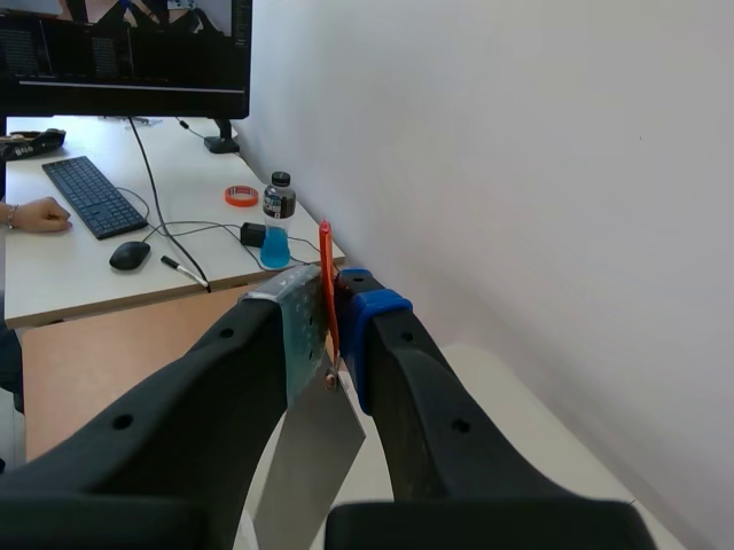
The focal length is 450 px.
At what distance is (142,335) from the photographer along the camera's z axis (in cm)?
82.0

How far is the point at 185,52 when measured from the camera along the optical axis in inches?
44.82

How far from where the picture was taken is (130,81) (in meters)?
1.118

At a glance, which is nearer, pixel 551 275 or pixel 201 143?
pixel 551 275

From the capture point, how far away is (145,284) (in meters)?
0.907

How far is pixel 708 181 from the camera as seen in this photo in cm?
48.8

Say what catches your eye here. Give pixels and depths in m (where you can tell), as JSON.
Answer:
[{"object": "plate", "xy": [307, 457]}, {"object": "keyboard", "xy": [93, 196], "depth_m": 1.100}, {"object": "thin orange handle", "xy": [327, 254]}]

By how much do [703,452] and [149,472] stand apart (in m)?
0.684

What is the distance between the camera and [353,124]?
40.16 inches

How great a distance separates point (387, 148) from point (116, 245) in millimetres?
634

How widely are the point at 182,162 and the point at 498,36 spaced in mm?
1040

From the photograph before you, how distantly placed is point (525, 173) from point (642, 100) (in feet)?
0.607

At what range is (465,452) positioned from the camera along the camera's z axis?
0.199 feet

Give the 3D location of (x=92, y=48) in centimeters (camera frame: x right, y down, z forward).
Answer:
(-66.3, -52.8, 104.3)

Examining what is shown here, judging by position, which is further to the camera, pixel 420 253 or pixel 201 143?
pixel 201 143

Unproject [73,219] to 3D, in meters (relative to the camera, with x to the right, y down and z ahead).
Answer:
(-0.700, -0.124, 1.036)

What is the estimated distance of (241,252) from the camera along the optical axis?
1055 mm

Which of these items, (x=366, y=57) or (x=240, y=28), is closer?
(x=366, y=57)
